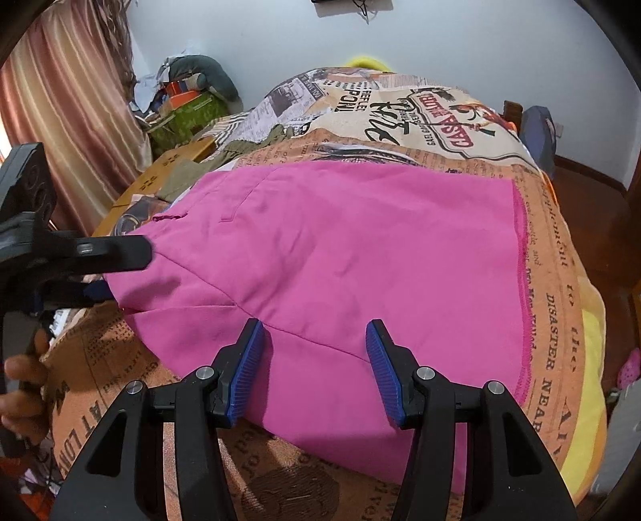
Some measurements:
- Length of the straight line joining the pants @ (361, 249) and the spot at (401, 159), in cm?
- Estimated: 16.3 centimetres.
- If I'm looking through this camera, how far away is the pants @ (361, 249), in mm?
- The camera is 160 millimetres from the pants @ (361, 249).
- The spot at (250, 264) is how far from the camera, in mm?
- It's roughly 146 millimetres from the lens.
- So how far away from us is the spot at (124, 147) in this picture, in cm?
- 122.6 centimetres from the camera.
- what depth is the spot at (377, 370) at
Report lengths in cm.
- 9.1 centimetres.
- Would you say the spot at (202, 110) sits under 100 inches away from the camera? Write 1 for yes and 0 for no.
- 1
